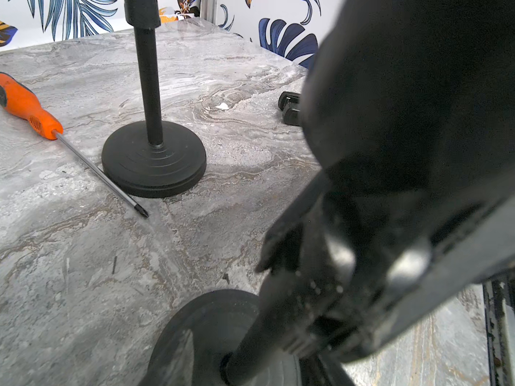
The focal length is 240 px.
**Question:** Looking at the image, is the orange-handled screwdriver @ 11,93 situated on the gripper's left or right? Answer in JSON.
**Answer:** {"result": "left"}

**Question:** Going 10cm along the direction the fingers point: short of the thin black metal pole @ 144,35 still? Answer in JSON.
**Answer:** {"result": true}

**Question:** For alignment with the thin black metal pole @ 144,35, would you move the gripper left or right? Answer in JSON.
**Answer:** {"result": "left"}

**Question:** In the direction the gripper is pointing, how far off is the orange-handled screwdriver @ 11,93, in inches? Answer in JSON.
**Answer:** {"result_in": 8.9}

